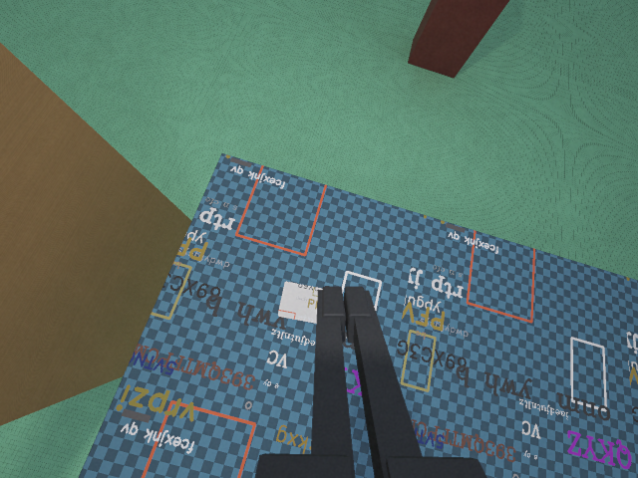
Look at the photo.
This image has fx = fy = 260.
Along the viewing direction, how far away is the card at (299, 302)?
=> about 0.409m
nearer the camera? point (431, 72) or point (105, 189)
=> point (105, 189)
Can you measure point (500, 119) to the card at (299, 302)?
=> about 1.759m
What is the range offset of point (500, 119) behind point (563, 356)?
=> about 1.098m
Need depth of point (393, 139) from the camera.
=> about 1.410m
Is point (73, 316) nearer to the point the photo was taken from than point (463, 287)?
=> no
